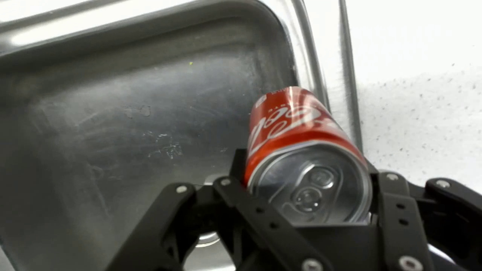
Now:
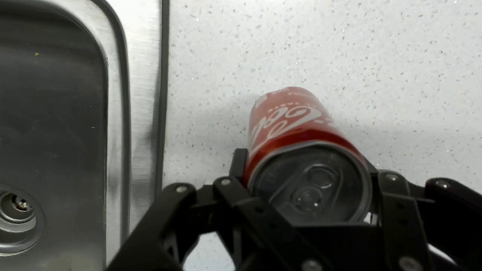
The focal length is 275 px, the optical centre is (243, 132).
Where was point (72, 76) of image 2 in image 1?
[223, 72]
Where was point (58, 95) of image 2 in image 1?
[215, 93]
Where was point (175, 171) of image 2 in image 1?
[372, 116]
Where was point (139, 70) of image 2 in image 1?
[321, 24]
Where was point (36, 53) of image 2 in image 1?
[190, 62]
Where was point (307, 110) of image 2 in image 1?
moved
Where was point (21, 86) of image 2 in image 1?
[185, 96]
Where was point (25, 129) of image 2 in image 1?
[196, 133]
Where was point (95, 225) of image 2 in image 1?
hidden
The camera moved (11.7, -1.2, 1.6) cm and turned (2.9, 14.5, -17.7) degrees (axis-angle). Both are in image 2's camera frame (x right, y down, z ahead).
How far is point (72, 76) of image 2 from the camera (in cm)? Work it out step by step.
In image 1: (223, 72)
Lens distortion: small
With the camera's turn undone = (223, 72) rotated by (-2.9, -14.5, 17.7) degrees = (170, 70)
Disparity in x = 170 - 72 = 98 px
Pixels from centre = 170 - 243 = -73 px
Depth = (focal length * move right - pixels from centre * move ahead) / disparity = (275 * 11.7 - (-73) * 1.6) / 98 = (3217.5 - (-116.8)) / 98 = 3334.3 / 98 = 34.0 cm
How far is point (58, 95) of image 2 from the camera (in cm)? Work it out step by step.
In image 1: (215, 93)
Lens distortion: small
With the camera's turn undone = (215, 93) rotated by (-2.9, -14.5, 17.7) degrees = (155, 87)
Disparity in x = 155 - 58 = 97 px
Pixels from centre = 155 - 243 = -88 px
Depth = (focal length * move right - pixels from centre * move ahead) / disparity = (275 * 11.7 - (-88) * 1.6) / 97 = (3217.5 - (-140.8)) / 97 = 3358.3 / 97 = 34.6 cm
